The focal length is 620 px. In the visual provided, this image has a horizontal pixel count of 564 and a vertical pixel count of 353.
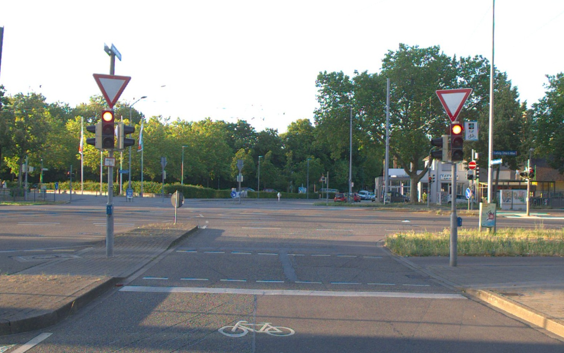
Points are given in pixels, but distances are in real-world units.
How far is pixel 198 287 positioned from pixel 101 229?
14.1 m

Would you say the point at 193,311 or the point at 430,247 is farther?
the point at 430,247

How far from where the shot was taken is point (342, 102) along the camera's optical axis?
72062 millimetres

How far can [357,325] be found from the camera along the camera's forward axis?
7417 mm

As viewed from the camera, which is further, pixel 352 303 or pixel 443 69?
pixel 443 69

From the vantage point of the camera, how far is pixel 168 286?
1025 centimetres

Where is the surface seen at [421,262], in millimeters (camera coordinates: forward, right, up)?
(15017, 3417, -1995)

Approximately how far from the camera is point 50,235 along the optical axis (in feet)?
67.7

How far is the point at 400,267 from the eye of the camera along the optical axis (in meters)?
14.0

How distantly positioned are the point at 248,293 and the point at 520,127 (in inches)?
2152

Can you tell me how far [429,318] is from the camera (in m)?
8.05

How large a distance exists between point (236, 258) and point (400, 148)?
2007 inches

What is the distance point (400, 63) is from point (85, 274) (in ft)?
184

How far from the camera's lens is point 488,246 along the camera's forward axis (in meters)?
17.2

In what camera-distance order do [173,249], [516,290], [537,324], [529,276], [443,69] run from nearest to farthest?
1. [537,324]
2. [516,290]
3. [529,276]
4. [173,249]
5. [443,69]

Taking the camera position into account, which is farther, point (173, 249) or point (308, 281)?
point (173, 249)

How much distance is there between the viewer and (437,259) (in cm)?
1527

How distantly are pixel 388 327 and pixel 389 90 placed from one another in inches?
2286

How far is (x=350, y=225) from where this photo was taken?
89.4 feet

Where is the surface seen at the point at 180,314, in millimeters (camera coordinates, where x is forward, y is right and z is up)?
(7935, -1313, -1689)

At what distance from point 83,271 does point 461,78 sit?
62.6m

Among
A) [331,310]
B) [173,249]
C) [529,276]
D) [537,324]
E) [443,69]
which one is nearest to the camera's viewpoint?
[537,324]

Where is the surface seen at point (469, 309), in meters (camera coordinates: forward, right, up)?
(8.78, 2.68, -1.80)
